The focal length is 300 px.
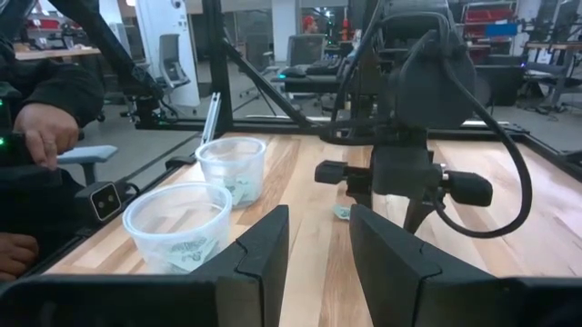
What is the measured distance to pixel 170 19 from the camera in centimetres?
353.5

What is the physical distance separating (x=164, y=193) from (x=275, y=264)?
291 mm

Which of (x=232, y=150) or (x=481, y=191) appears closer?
(x=481, y=191)

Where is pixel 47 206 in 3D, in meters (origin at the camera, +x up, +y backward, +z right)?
(-0.063, -0.438, -0.366)

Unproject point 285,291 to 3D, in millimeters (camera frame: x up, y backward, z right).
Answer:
(-131, -305, -6)

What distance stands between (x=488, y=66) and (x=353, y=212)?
4.316 meters

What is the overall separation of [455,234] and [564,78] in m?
4.522

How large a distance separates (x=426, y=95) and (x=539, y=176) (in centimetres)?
44.4

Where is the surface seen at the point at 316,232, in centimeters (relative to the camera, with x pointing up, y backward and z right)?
(-9.0, -39.3, 3.3)

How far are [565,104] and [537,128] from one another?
46.92 inches

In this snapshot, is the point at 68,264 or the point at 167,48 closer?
the point at 68,264

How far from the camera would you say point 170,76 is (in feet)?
11.738

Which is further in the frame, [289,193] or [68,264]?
[289,193]

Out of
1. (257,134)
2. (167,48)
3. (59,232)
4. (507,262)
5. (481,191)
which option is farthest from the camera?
(167,48)

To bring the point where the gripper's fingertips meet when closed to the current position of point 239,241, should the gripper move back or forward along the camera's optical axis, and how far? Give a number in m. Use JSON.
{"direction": "back", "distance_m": 0.034}

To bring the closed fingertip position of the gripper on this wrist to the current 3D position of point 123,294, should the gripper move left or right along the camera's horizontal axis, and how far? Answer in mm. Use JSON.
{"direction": "left", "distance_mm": 31}

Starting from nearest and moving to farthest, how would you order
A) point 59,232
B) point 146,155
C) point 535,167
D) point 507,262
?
point 507,262
point 59,232
point 535,167
point 146,155

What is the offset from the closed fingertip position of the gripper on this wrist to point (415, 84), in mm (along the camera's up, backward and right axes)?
(83, -125, 88)

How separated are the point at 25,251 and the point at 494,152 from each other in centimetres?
82.6

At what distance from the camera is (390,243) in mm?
72

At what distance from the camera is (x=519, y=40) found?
3.648 m

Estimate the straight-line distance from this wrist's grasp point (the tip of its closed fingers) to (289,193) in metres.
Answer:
0.383

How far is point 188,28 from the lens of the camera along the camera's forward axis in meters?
3.603

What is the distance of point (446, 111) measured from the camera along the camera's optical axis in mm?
235

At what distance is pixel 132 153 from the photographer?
2.922 meters

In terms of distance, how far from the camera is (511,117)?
3.448m

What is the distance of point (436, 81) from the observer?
232 millimetres
